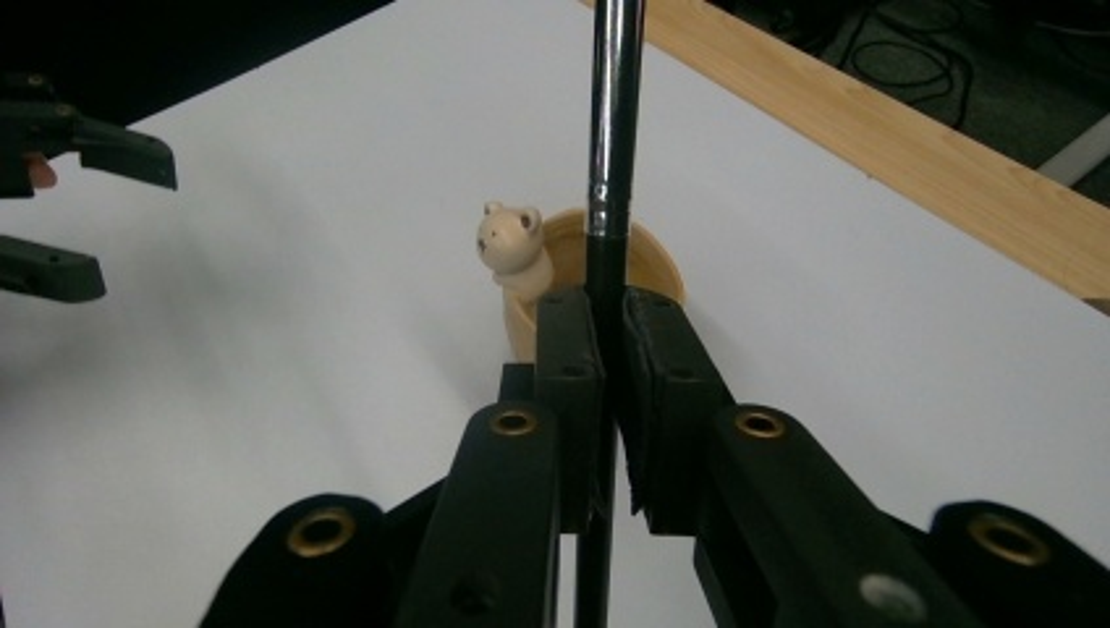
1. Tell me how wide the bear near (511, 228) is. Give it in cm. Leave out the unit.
2.6
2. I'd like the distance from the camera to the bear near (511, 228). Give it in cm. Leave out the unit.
21.5
